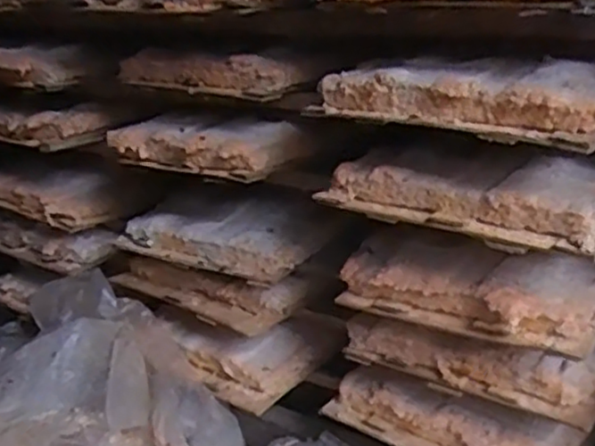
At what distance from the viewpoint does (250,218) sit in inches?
29.48

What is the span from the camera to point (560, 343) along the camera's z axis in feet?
1.698

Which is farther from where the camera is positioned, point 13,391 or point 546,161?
point 13,391

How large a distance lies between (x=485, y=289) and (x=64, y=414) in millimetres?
459

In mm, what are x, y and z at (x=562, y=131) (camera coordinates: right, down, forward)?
(179, -62, 475)

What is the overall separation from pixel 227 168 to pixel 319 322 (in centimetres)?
20.0

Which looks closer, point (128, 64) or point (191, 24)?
point (191, 24)

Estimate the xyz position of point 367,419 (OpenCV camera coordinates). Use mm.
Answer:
(68, 189, 676)

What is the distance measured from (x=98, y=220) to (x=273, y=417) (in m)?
0.309

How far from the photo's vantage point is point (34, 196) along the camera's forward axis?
33.79 inches

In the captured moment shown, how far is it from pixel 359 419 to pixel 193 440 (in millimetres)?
188

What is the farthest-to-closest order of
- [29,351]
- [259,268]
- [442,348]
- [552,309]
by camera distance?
[29,351]
[259,268]
[442,348]
[552,309]

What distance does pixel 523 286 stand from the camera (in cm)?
54.9

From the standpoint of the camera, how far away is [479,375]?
1.936 feet

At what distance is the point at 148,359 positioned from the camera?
2.585ft

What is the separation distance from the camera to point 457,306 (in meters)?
0.573

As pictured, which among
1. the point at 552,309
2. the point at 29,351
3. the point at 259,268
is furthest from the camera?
the point at 29,351

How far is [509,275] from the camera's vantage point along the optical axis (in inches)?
22.21

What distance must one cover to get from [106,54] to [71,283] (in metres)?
0.269

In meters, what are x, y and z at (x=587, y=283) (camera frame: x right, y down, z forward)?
(0.229, 0.048, 0.554)

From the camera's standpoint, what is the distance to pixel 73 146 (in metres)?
0.816

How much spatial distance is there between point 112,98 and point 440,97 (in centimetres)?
41.5

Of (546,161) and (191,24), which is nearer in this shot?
(546,161)
